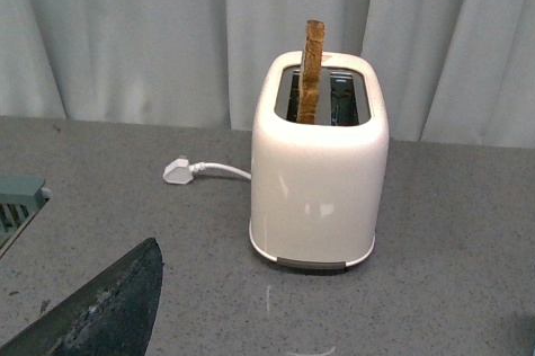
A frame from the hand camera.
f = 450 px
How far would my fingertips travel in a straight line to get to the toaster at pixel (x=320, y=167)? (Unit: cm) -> 29.4
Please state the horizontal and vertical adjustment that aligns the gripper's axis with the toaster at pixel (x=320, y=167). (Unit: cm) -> 0.4 right, then 12.6 down
